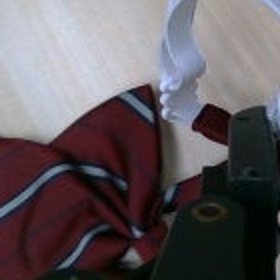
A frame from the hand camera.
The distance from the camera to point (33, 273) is 19.8 centimetres.
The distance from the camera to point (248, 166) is 8.0 centimetres.
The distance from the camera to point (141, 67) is 19.6 centimetres.
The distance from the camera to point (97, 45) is 20.2 centimetres.
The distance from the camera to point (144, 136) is 18.3 centimetres.
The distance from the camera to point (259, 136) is 9.1 centimetres.
